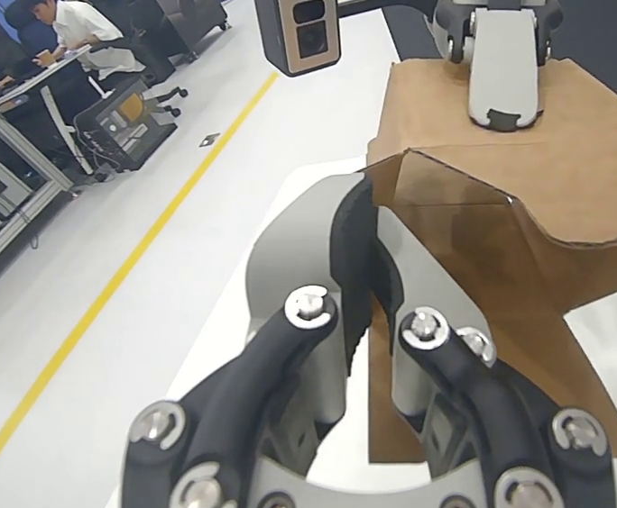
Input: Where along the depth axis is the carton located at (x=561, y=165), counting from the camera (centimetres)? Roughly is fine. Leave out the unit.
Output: 11
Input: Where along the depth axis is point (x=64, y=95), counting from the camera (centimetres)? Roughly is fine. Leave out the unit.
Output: 288
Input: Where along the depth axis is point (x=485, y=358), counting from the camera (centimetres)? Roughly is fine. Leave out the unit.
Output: 8
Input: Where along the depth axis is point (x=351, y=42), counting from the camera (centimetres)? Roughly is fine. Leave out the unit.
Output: 279
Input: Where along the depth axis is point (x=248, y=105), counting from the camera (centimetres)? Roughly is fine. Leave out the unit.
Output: 283
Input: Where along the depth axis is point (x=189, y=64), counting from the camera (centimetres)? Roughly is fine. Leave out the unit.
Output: 418
